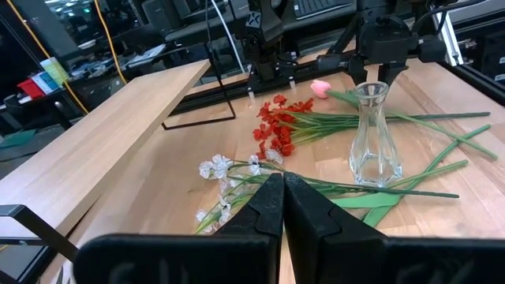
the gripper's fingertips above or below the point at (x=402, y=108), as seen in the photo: Below.
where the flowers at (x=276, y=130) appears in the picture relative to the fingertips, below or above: Above.
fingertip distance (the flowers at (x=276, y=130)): 35.1 centimeters.
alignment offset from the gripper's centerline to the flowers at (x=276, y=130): Right by 2.7 centimeters; down by 7.7 centimeters.
